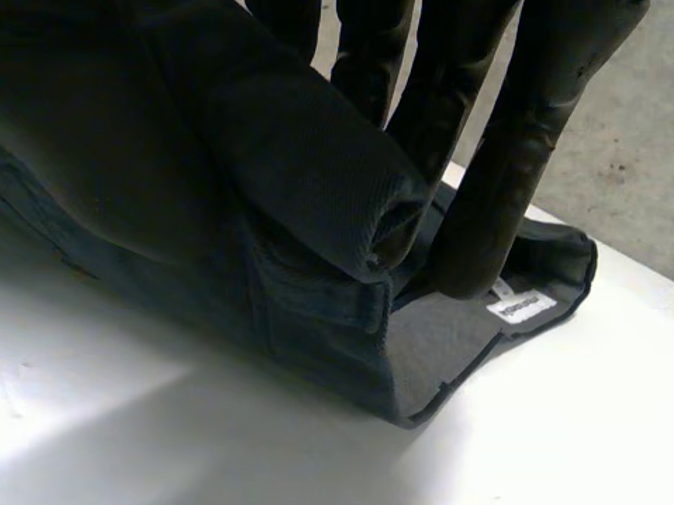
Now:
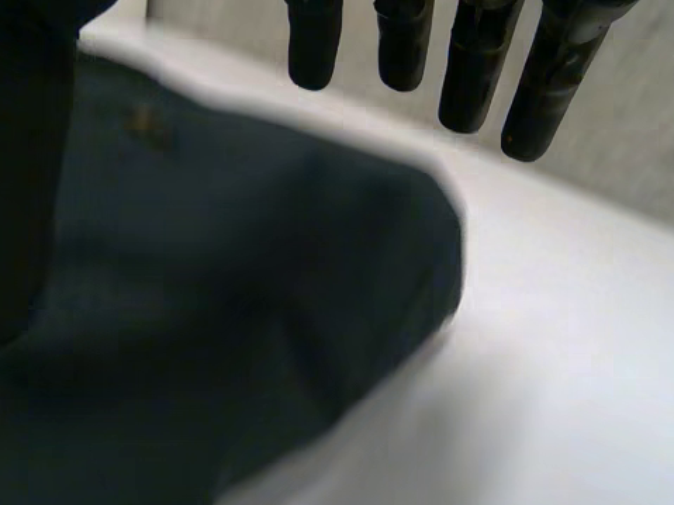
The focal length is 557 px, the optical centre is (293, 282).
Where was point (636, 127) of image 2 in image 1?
[578, 146]
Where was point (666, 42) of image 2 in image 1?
[609, 74]
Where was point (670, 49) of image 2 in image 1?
[612, 80]
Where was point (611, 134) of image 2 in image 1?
[556, 150]
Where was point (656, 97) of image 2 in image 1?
[597, 122]
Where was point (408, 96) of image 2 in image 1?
hidden
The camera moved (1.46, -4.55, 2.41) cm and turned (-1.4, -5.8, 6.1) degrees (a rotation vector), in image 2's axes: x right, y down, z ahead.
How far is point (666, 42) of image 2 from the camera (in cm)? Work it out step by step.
In image 1: (609, 74)
Lens distortion: small
Corrected for the turn = (609, 74) rotated by (1.4, 5.8, -6.1) degrees = (665, 6)
Parallax in y = 6 - 42 = -36 px
Pixels from centre = 6 - 282 = -276 px
Depth = (focal length * move down - pixels from centre * move ahead) / parallax = (557 * (-4.55) - (-276) * 2.41) / (-36) = (-2534.35 - (-665.16)) / (-36) = -1869.19 / (-36) = 51.9 cm
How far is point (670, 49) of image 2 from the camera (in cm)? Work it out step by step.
In image 1: (612, 80)
Lens distortion: small
Corrected for the turn = (612, 80) rotated by (1.4, 5.8, -6.1) degrees = (669, 12)
Parallax in y = 12 - 49 = -37 px
Pixels from centre = 12 - 282 = -270 px
Depth = (focal length * move down - pixels from centre * move ahead) / parallax = (557 * (-4.55) - (-270) * 2.41) / (-37) = (-2534.35 - (-650.7)) / (-37) = -1883.65 / (-37) = 50.9 cm
